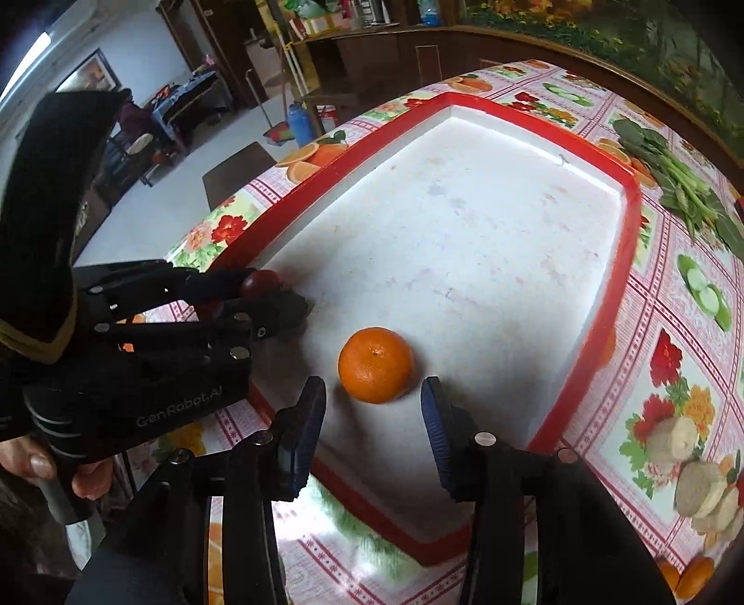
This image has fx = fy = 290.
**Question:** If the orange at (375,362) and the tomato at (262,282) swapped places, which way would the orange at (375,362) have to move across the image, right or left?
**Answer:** Left.

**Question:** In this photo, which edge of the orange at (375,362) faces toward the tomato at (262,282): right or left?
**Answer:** Left.

